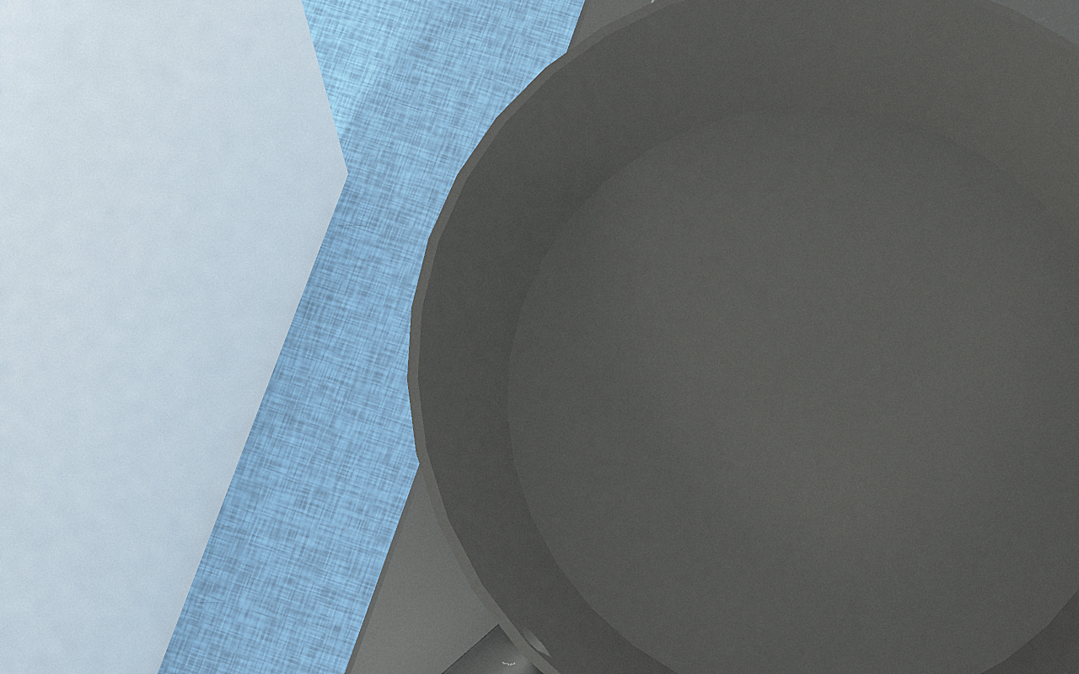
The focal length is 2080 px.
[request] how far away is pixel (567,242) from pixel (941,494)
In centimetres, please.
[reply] That's roughly 13.5 centimeters.
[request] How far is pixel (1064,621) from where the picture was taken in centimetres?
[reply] Depth: 59.6 centimeters.
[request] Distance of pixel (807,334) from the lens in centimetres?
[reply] Estimated at 62.5 centimeters.
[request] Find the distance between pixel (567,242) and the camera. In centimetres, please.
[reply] 63.3 centimeters.
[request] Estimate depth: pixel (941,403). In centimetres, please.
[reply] The depth is 61.8 centimeters.
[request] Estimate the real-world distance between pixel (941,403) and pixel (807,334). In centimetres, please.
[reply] My estimate is 4.4 centimeters.
